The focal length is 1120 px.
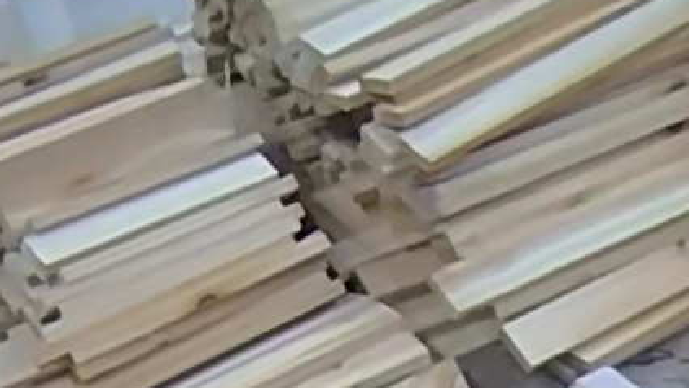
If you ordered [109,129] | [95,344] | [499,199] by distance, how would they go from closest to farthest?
[95,344] < [499,199] < [109,129]

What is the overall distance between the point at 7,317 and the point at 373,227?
23.7cm

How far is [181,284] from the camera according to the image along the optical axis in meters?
0.626

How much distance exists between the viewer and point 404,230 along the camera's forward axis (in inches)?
27.95

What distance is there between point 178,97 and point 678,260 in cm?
33.7

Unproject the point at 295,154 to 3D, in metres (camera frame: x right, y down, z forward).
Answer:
(-0.037, -0.030, 0.842)

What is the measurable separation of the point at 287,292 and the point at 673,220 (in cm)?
22.9

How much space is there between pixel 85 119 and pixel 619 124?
0.347 metres

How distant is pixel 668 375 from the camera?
0.617 meters

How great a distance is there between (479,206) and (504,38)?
10.4cm

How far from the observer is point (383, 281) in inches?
27.38

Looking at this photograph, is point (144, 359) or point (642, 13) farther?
point (642, 13)

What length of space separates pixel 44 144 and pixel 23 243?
86mm

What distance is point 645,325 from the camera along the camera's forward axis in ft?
2.061

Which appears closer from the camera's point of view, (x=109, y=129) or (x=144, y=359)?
(x=144, y=359)

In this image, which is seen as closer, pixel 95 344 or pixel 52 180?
pixel 95 344

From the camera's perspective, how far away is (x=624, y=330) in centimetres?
62.1

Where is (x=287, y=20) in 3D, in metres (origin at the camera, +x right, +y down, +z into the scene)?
(-0.037, -0.114, 0.729)

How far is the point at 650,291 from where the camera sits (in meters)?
0.635

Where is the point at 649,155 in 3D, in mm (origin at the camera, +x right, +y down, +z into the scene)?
(191, -24, 697)

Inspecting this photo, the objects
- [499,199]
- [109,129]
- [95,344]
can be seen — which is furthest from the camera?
[109,129]

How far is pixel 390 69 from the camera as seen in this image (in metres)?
0.630

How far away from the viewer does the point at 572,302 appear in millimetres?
621
